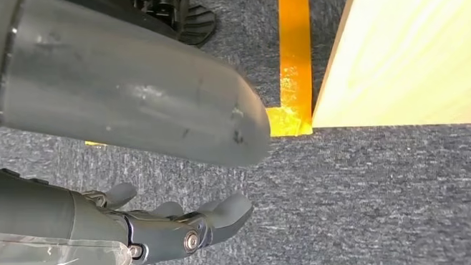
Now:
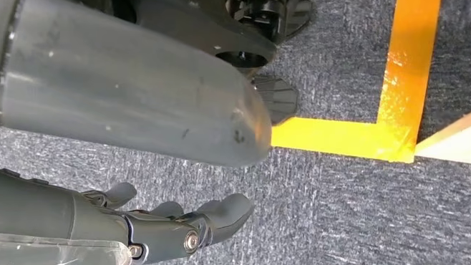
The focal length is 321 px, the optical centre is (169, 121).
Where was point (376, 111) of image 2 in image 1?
[278, 96]
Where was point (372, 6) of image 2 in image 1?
[262, 13]
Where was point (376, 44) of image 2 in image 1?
[270, 42]
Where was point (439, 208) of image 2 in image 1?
[337, 166]
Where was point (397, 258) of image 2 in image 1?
[314, 216]
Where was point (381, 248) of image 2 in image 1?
[302, 210]
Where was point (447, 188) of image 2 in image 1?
[339, 149]
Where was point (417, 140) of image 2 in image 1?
[311, 114]
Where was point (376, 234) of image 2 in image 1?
[295, 199]
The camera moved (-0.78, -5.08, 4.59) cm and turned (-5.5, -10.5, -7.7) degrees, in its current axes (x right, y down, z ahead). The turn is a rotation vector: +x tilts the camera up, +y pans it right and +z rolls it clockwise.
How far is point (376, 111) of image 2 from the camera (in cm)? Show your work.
Same point in image 1: (278, 96)
Lens distortion: small
Corrected for the turn = (278, 96) rotated by (5.5, 10.5, 7.7) degrees = (355, 82)
Shift in y = 82 − 111 = -29 px
Pixels from centre = 82 − 121 = -39 px
Depth = (focal length × move down − pixels from centre × move ahead) ÷ shift = (321 × (-5.08) − (-39) × 4.59) ÷ (-29) = (-1630.68 − (-179.01)) ÷ (-29) = -1451.67 ÷ (-29) = 50.1 cm
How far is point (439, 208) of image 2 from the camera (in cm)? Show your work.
Same point in image 1: (337, 166)
Lens distortion: small
Corrected for the turn = (337, 166) rotated by (5.5, 10.5, 7.7) degrees = (411, 167)
Shift in y = 167 − 208 = -41 px
Pixels from centre = 167 − 121 = 46 px
Depth = (focal length × move down − pixels from centre × move ahead) ÷ shift = (321 × (-5.08) − 46 × 4.59) ÷ (-41) = (-1630.68 − 211.14) ÷ (-41) = -1841.82 ÷ (-41) = 44.9 cm
